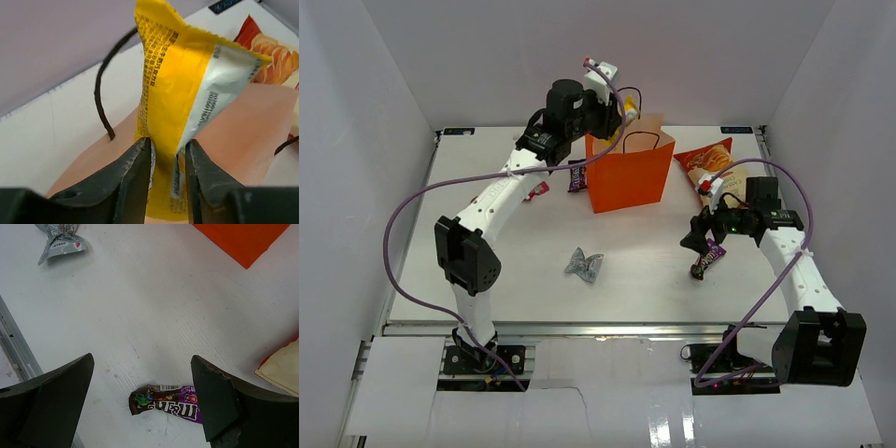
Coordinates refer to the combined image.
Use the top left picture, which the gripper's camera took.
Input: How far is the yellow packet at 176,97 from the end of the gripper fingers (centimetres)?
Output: 3.7 cm.
